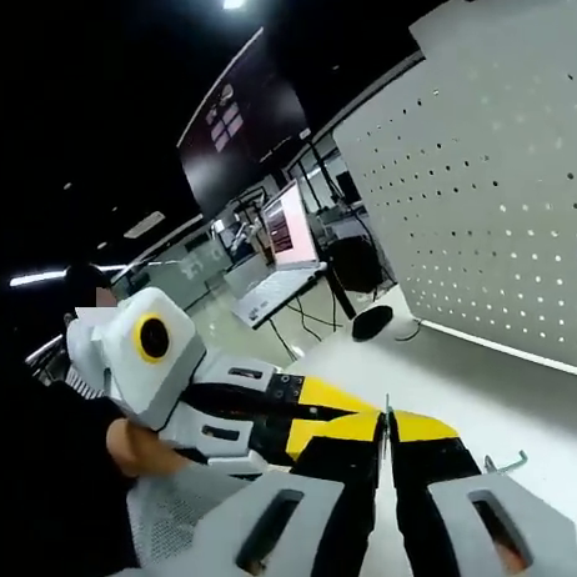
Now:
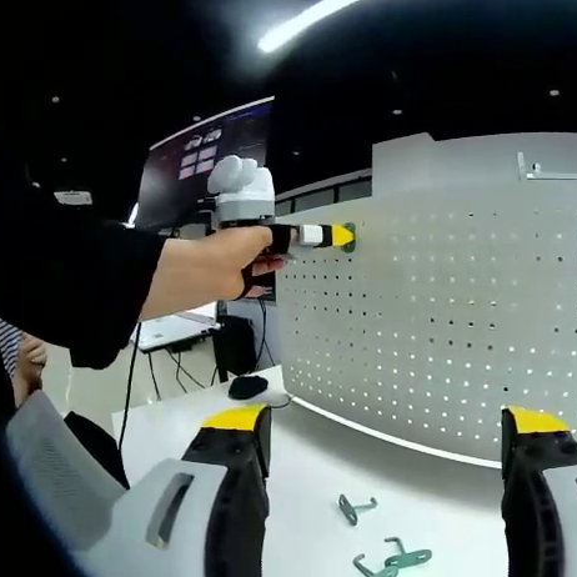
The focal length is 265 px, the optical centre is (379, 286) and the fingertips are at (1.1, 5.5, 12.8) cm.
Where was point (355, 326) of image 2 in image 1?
[456, 230]
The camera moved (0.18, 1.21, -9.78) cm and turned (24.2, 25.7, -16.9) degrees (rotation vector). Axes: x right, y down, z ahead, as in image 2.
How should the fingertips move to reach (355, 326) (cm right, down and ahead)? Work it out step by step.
Match in image 1: (456, 230)
Lens distortion: small
Corrected for the turn = (456, 230) rotated by (-24.2, -25.7, 16.9) degrees = (331, 351)
Disparity in y = 351 − 326 = 25 px
Pixels from centre = 351 − 286 = 65 px
Depth = (focal length × move down − pixels from centre × move ahead) ÷ disparity = (265 × 1.21 − 65 × (-9.78)) ÷ 25 = (320.65 − (-635.7)) ÷ 25 = 956.35 ÷ 25 = 38.3 cm
Right of the camera = (x − centre x) × depth ÷ focal length = (355 − 379) × 38.3 ÷ 265 = -3.5 cm
Down from the camera = (y − centre y) × depth ÷ focal length = (326 − 286) × 38.3 ÷ 265 = 5.8 cm
Offset = (right, down, depth) − fingertips = (-3.5, 5.8, 38.3) − (1.1, 5.5, 12.8) = (-4.6, 0.3, 25.5) cm
Would closing now pinch that exact spot? no
